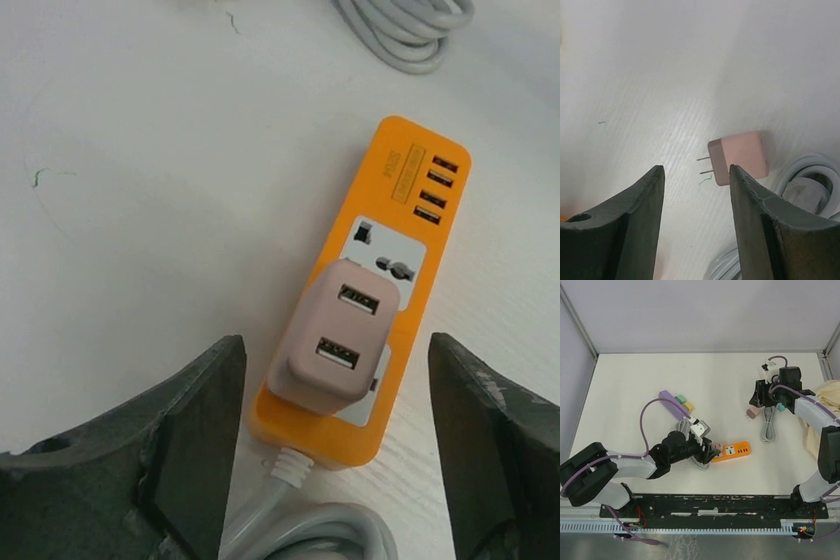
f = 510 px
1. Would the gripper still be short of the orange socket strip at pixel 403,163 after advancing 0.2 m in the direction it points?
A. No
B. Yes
A. No
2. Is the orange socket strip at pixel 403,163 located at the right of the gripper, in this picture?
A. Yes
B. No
A. Yes
